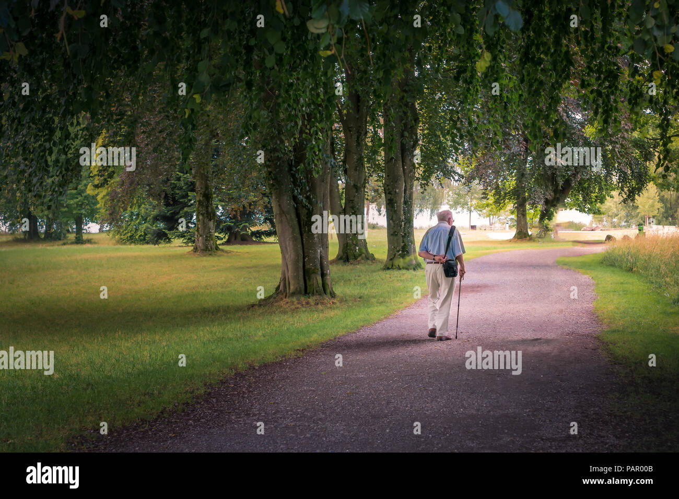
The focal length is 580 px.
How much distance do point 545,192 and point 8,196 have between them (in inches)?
1183

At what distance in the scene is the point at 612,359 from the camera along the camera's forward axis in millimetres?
8102

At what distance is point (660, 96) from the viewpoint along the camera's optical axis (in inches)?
259

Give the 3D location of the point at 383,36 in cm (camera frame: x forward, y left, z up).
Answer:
(522, -39, 190)

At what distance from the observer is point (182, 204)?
141ft

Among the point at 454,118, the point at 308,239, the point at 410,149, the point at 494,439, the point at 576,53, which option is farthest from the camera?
the point at 410,149

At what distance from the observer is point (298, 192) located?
44.7 feet

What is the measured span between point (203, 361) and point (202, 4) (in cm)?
492

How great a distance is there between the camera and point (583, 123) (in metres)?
28.2

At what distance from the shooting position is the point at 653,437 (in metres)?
5.10

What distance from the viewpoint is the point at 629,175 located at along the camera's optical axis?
35.5m

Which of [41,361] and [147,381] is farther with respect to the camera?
[41,361]

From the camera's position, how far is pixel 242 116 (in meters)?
13.8

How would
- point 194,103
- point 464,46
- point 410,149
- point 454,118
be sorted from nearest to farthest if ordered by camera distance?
point 194,103, point 464,46, point 454,118, point 410,149

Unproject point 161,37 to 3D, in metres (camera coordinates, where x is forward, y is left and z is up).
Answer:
(4.73, 1.44, 1.72)

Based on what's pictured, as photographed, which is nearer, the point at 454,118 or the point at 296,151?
the point at 454,118

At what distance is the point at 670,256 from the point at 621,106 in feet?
17.6

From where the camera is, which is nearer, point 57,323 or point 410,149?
point 57,323

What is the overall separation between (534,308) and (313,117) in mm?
7896

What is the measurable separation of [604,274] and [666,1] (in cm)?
1828

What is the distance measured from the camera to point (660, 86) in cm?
592

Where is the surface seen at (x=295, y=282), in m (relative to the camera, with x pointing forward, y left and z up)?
(14.34, 1.08, -0.81)

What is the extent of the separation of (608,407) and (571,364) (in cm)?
193
